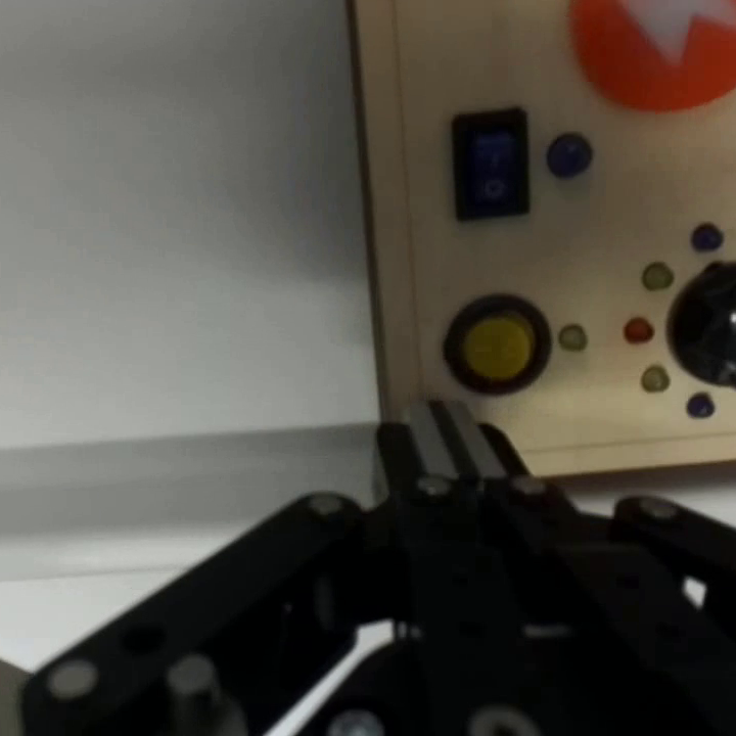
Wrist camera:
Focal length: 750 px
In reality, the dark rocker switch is 1.5 centimeters wide.
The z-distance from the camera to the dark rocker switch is 15.2 centimeters.
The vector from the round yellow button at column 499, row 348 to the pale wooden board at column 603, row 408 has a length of 2.9 centimeters.
